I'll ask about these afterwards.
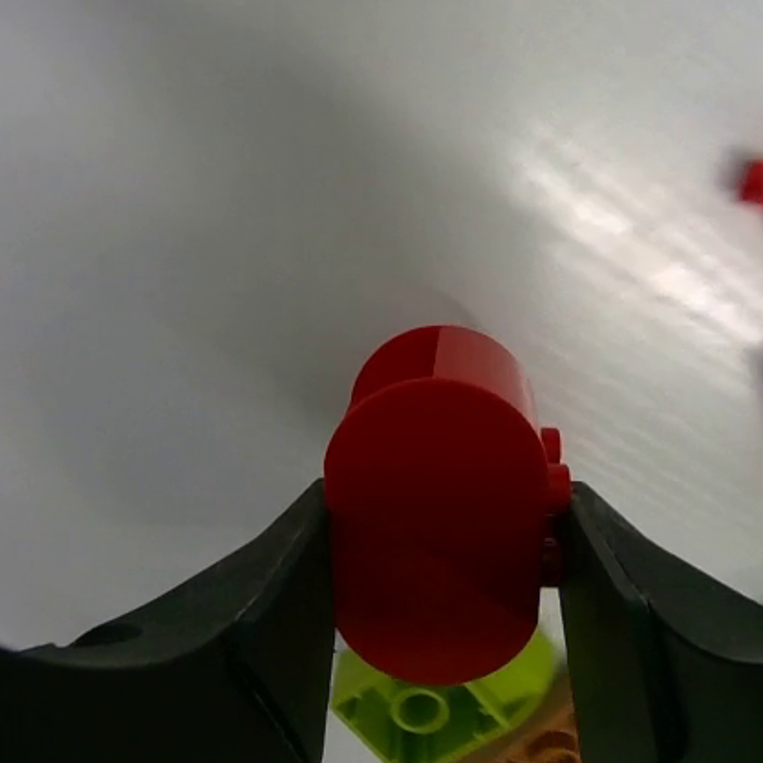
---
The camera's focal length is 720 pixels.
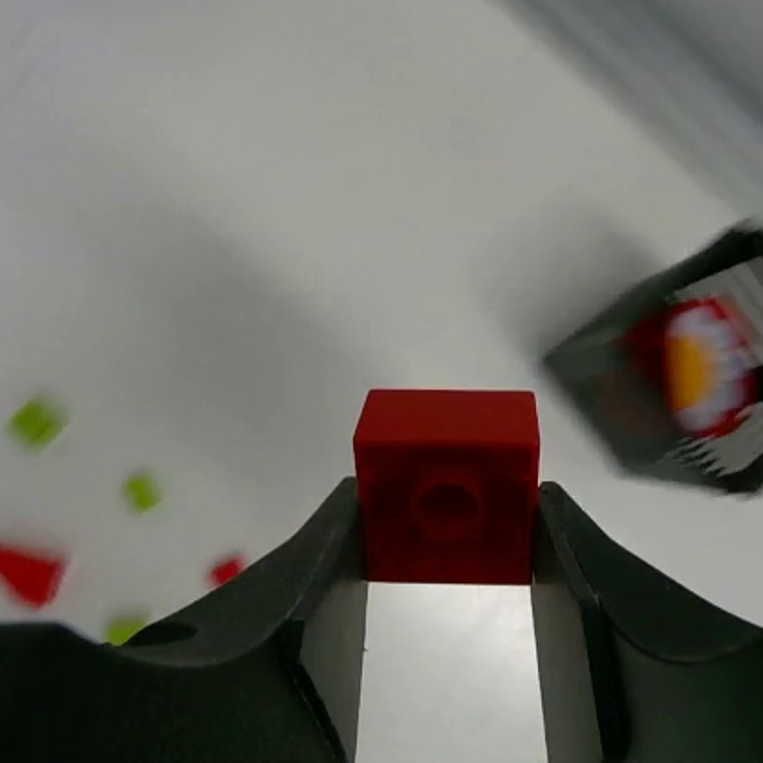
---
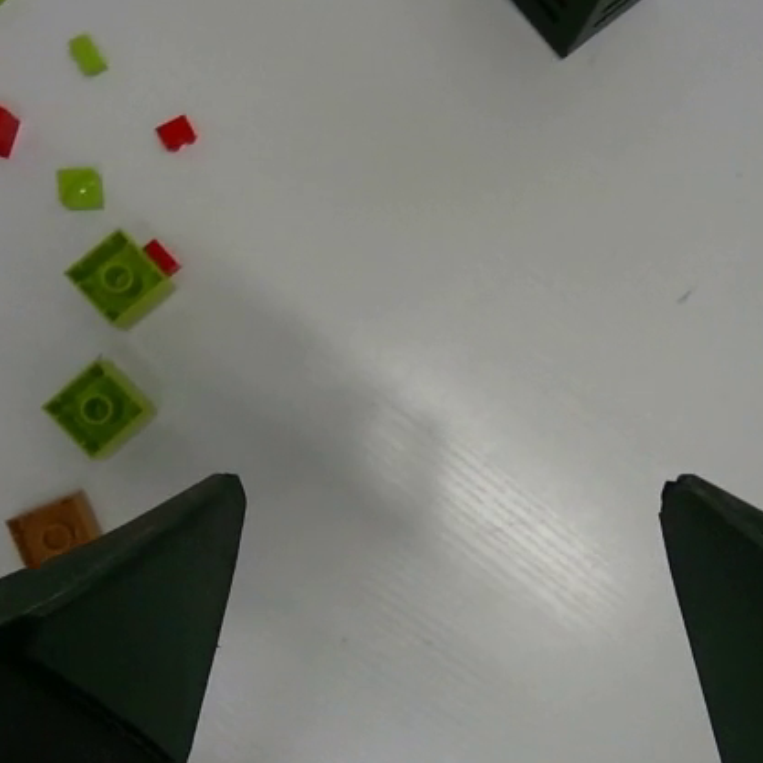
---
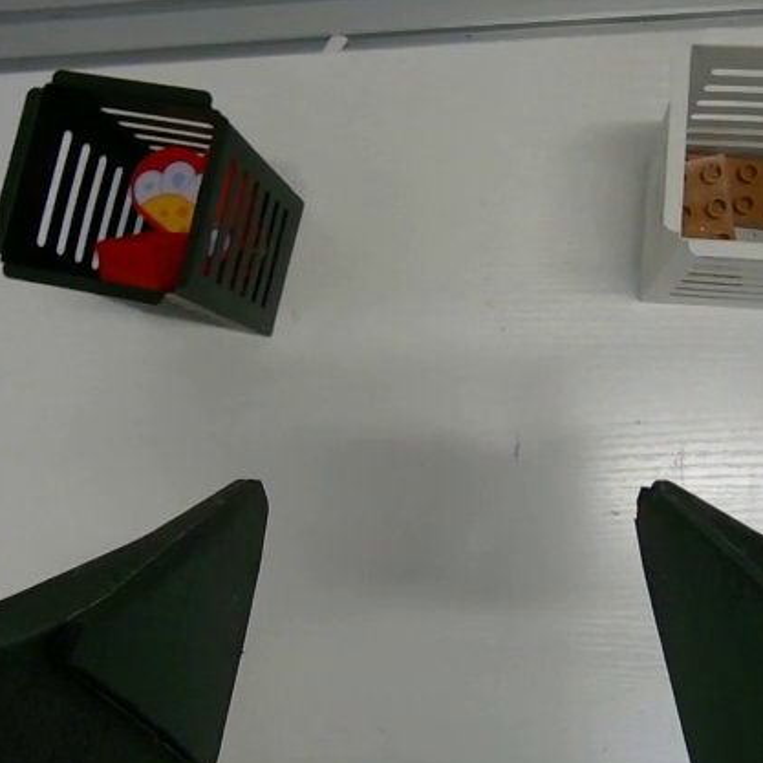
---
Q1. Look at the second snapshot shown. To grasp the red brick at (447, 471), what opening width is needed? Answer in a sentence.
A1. It's about 1.3 inches across.

